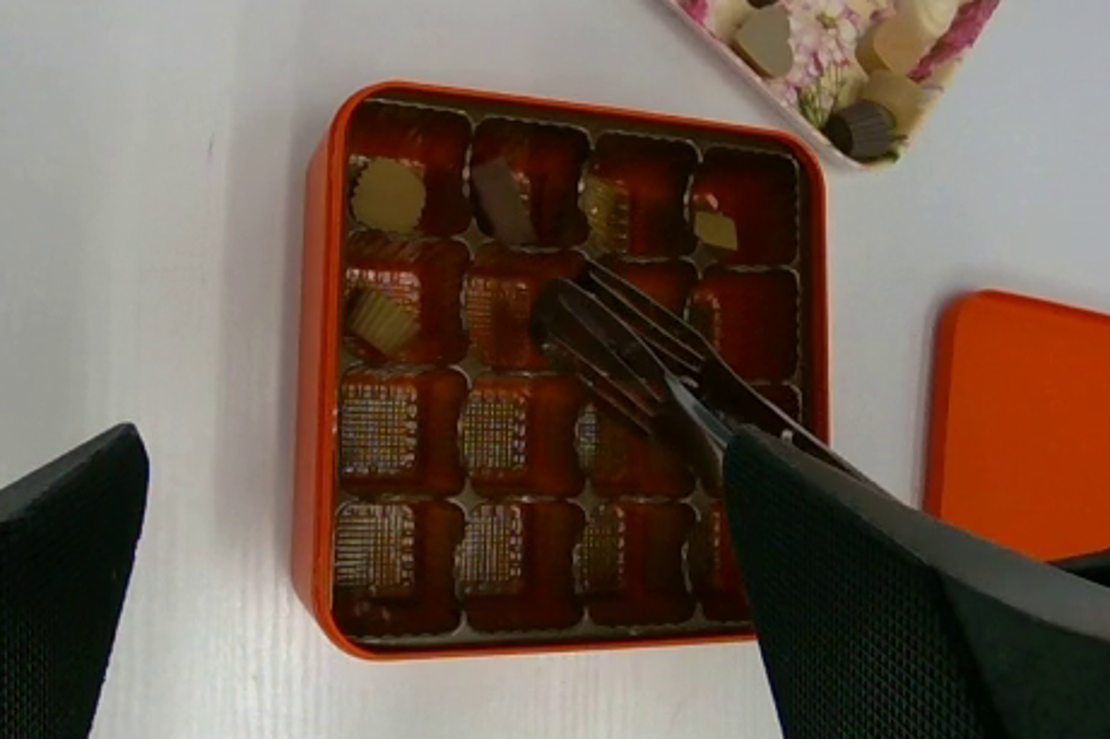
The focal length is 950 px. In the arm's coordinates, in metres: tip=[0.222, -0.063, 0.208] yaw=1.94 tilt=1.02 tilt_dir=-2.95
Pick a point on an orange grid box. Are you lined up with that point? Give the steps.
Orange grid box: pixel (331, 364)
Spot straight below the gripper: (294, 458)
Error right in the picture ≈ 0.008 m
Error up in the picture ≈ 0.028 m
Picture right, in the arm's axes = (cos(yaw), sin(yaw)) = (cos(1.94), sin(1.94)) = (-0.361, 0.933)
Picture up, in the arm's axes = (-sin(yaw), cos(yaw)) = (-0.933, -0.361)
Move = error right × picture right + error up × picture up = 0.008 × (-0.361, 0.933) + 0.028 × (-0.933, -0.361) = (-0.029, -0.003) m
Goal = tip + move = (0.222, -0.063) + (-0.029, -0.003) = (0.193, -0.066) m
Length of the move = √((-0.029)² + (-0.003)²) = 0.029 m
Lined up (within 0.02 m)? 0.029 ≥ 0.02, so no
